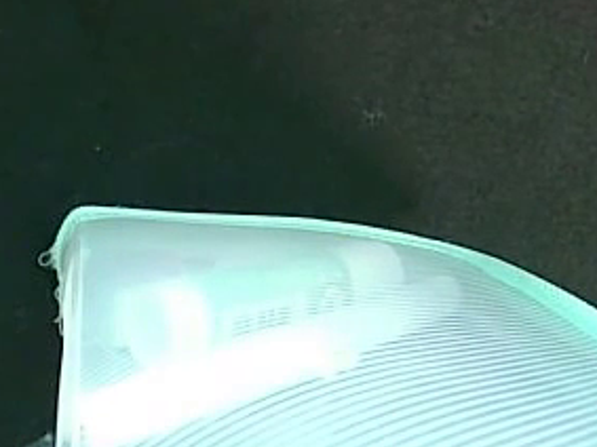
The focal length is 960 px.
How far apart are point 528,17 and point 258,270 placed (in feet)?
0.247

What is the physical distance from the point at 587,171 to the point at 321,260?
0.062m

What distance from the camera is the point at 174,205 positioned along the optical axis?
0.197m

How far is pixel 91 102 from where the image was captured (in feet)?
0.622

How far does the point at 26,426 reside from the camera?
7.77 inches

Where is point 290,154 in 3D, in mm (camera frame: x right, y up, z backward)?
(-2, 14, -201)

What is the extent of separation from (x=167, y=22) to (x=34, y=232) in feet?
0.162

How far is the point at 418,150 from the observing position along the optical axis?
20.8 centimetres

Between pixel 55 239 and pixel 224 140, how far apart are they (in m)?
0.040

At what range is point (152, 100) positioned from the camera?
193 millimetres

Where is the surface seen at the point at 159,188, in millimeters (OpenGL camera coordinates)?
(-28, 7, -196)

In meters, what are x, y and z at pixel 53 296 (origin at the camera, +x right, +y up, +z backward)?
(-0.050, -0.015, -0.194)

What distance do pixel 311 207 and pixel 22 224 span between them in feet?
0.197

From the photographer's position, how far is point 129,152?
0.193m

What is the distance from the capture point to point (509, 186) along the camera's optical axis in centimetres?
21.5

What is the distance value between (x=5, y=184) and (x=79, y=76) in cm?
2.6

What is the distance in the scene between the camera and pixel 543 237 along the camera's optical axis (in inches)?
8.60

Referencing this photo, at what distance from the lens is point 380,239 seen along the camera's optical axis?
0.678 feet
